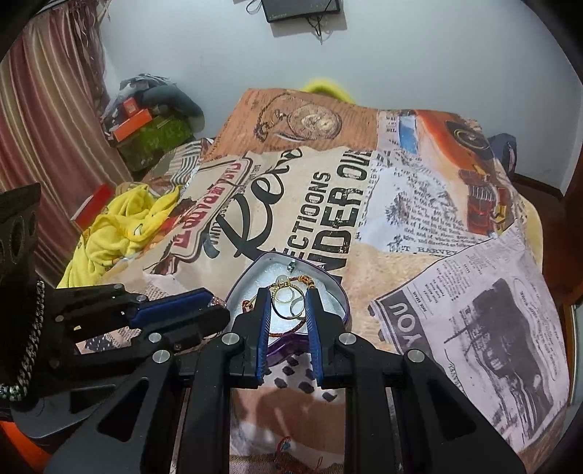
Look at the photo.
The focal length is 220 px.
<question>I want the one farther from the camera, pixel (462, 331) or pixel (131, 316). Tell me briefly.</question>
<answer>Pixel (462, 331) is the farther one.</answer>
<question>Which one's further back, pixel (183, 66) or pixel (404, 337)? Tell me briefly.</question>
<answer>Pixel (183, 66), by depth.</answer>
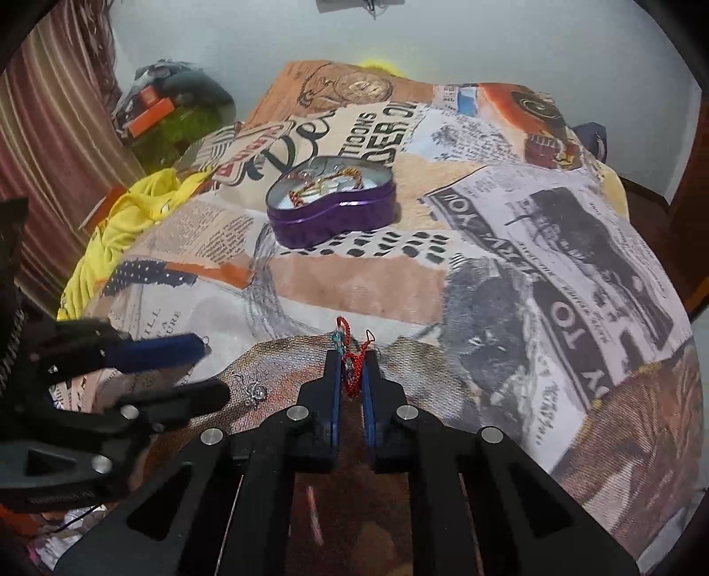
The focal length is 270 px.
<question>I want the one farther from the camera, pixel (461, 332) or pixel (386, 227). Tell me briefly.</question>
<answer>Pixel (386, 227) is the farther one.</answer>
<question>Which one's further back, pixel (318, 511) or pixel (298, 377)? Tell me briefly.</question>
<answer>Pixel (298, 377), by depth.</answer>
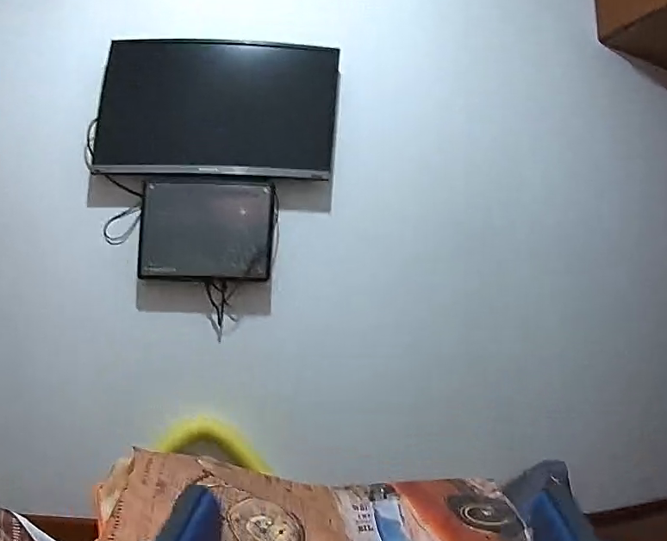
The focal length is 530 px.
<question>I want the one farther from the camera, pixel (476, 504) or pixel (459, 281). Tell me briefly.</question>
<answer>Pixel (459, 281) is the farther one.</answer>
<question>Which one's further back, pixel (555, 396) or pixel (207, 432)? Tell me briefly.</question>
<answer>Pixel (555, 396), by depth.</answer>
